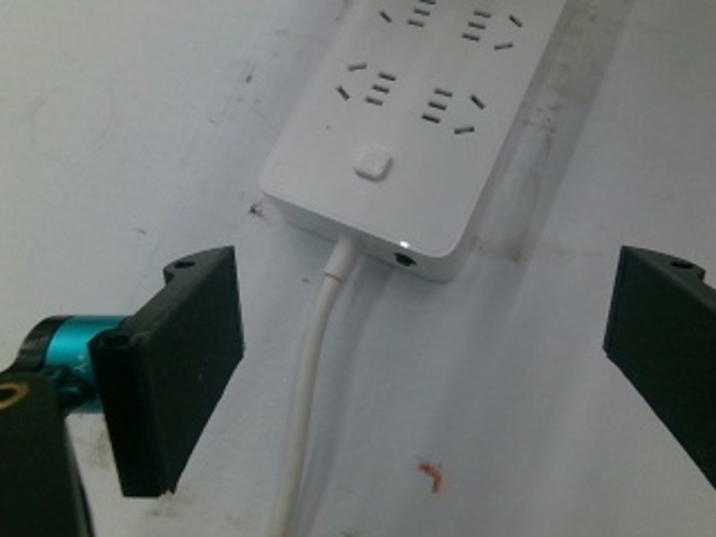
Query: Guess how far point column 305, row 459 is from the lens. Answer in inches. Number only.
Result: 7.4
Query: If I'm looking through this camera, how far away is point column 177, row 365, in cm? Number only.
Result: 8.1
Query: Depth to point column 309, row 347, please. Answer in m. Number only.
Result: 0.191
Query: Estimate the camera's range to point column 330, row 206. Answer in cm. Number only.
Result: 18.7
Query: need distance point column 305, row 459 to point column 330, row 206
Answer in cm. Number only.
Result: 9.8
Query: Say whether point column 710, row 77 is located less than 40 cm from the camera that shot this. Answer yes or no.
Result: yes
